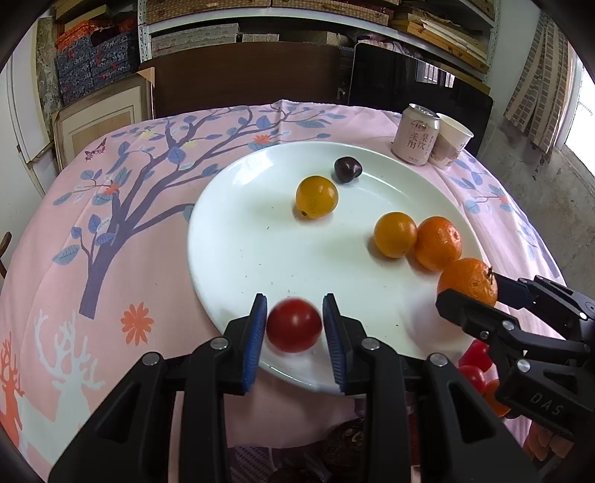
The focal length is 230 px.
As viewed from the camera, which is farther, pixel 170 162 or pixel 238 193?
pixel 170 162

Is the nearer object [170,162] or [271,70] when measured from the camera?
[170,162]

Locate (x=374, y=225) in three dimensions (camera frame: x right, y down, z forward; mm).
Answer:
(78, -19, 211)

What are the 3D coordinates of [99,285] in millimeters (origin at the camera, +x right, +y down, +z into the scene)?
(-174, 37, 148)

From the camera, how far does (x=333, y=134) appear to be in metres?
0.340

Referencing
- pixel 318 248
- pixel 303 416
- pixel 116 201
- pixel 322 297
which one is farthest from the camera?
pixel 116 201

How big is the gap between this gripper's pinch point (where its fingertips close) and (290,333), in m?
0.028

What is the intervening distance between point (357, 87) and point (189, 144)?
2796mm

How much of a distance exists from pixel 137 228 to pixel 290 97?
3.095 ft

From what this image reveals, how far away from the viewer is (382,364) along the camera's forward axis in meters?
0.066

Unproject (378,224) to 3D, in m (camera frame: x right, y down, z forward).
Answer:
(0.068, -0.017, 0.174)

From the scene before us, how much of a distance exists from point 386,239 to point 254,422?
0.161 metres

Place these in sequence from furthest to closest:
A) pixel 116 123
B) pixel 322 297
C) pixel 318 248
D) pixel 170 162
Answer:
pixel 116 123 → pixel 170 162 → pixel 318 248 → pixel 322 297

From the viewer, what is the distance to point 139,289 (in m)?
0.152

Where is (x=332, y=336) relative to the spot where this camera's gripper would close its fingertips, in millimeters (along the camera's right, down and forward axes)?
(17, 4, -39)

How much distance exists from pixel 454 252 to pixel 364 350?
0.139m

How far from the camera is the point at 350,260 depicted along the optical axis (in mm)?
183

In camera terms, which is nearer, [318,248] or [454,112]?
[318,248]

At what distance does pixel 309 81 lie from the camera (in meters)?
0.822

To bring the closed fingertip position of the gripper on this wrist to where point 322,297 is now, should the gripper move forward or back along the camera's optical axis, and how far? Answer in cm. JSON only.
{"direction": "forward", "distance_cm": 2.9}

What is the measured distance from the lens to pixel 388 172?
0.247m

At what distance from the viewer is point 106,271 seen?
0.158 meters

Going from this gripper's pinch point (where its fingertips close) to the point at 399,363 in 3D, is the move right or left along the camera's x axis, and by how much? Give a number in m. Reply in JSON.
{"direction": "right", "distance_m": 0.036}

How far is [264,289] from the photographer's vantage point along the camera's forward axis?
0.158m

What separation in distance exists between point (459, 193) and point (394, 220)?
211 mm

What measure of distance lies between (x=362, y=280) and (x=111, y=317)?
0.206 metres

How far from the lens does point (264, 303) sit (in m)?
0.115
